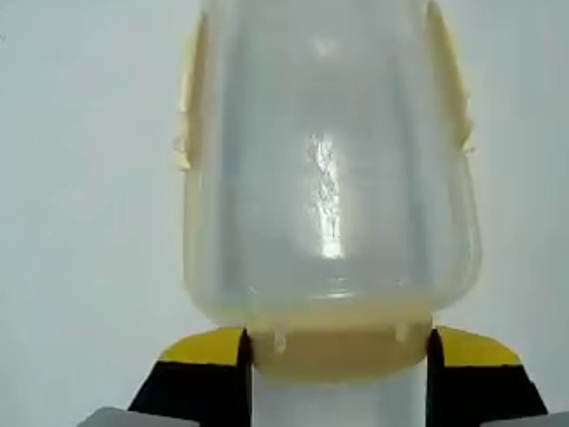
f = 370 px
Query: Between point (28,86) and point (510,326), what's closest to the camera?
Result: point (510,326)
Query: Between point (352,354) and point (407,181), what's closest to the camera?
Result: point (352,354)
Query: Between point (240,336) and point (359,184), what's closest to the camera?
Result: point (240,336)
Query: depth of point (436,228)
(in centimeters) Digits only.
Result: 18.9
